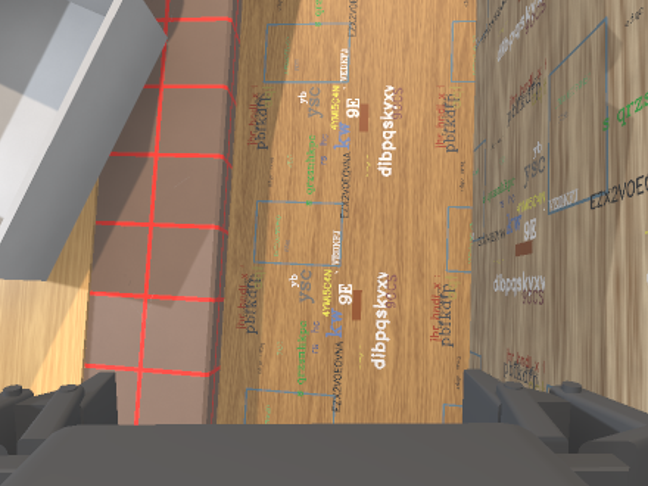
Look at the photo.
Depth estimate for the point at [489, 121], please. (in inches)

32.0 inches.

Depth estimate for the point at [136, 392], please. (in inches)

9.5 inches.

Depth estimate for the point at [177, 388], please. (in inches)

9.5 inches.

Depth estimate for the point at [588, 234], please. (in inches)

19.2 inches.

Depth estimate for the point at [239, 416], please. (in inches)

33.7 inches.

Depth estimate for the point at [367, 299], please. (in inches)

34.4 inches.

